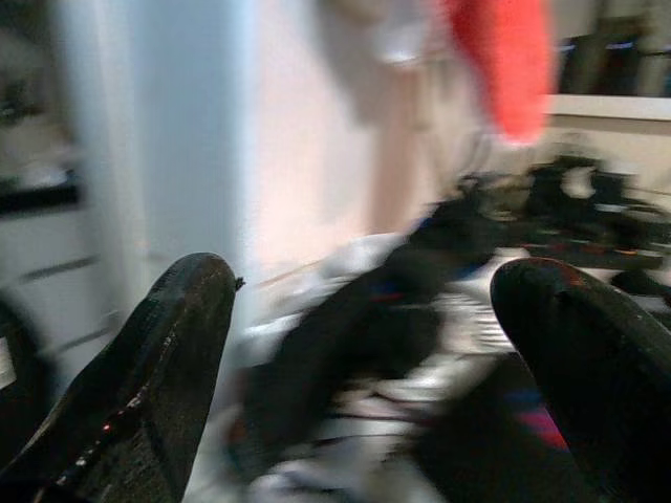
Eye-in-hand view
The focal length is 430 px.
For the spot at <156, 220> versus the black garment at <346, 315>, closer to the camera is the black garment at <346, 315>.
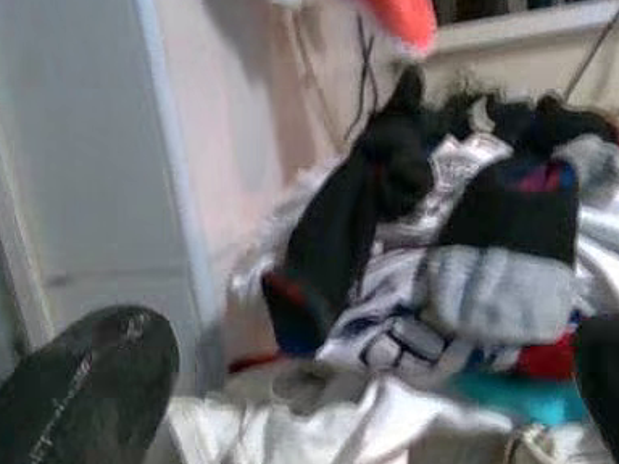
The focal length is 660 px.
For the spot at <611, 15> versus the clothes at <487, 287>, closer to the camera is the clothes at <487, 287>.
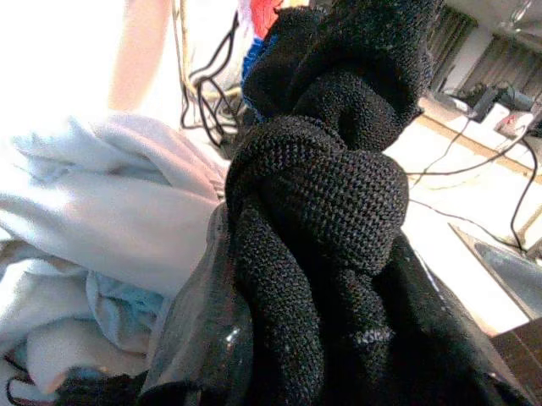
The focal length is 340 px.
For the spot at <152, 70> versus the black knitted garment at <326, 211>, closer to the camera is the black knitted garment at <326, 211>.
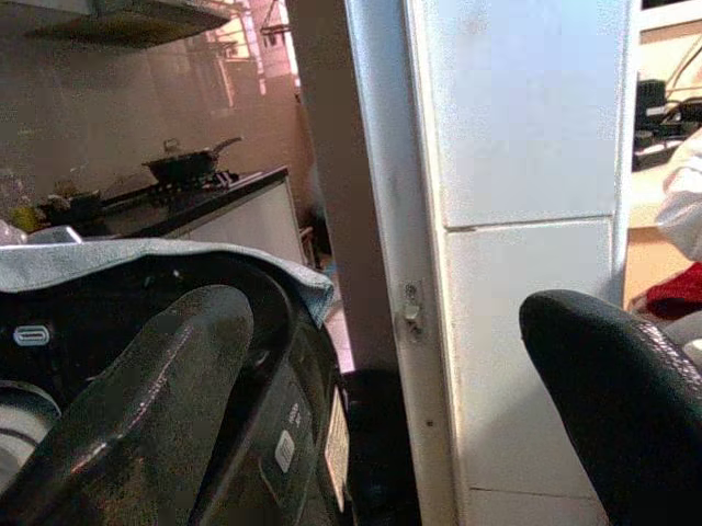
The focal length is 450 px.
For the spot at <69, 205> versus the spot at <686, 281>, closer to the camera is the spot at <686, 281>.
